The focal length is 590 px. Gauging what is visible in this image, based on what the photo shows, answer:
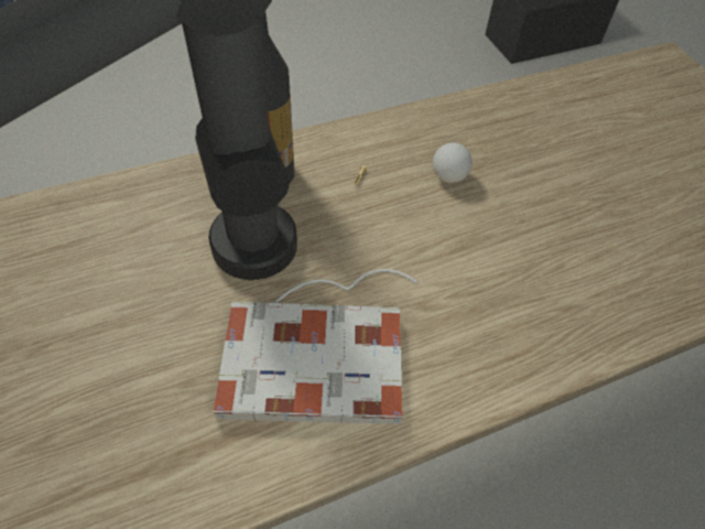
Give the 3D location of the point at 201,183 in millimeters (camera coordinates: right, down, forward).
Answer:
(-230, -123, 908)

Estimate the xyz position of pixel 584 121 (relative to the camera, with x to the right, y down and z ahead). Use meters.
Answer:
(0.408, -0.251, 1.031)

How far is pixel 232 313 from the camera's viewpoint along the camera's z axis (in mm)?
749

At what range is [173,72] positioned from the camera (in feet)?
7.249

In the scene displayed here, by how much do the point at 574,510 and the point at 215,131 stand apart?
119.2 centimetres

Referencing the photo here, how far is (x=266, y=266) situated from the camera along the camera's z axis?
783 mm

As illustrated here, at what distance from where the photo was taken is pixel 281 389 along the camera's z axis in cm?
69.1

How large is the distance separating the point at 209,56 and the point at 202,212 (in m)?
0.354

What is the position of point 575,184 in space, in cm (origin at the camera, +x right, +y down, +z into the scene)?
(35.7, -12.8, 93.9)

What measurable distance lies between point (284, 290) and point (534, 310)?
13.35 inches

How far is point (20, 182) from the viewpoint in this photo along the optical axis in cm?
186.0

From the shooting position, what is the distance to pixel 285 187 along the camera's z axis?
694 millimetres

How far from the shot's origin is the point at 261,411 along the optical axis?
67.5 centimetres

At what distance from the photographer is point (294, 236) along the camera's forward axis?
2.664 ft

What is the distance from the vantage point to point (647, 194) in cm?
93.2

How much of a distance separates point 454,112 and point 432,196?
0.207 meters

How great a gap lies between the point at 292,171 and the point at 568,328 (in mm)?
460

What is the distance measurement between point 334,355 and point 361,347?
35 mm
